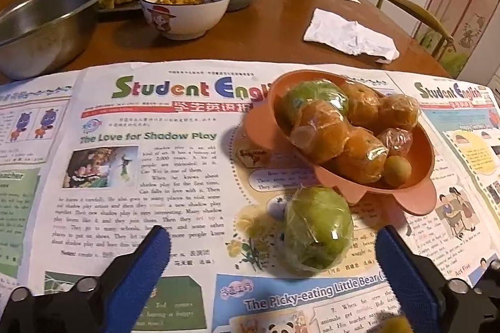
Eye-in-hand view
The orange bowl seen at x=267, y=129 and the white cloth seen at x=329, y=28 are 31.3 cm apart.
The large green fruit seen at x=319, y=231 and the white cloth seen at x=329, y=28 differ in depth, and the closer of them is the large green fruit.
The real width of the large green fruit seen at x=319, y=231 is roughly 3.8 cm.
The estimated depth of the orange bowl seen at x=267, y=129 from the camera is 19.1 cm.
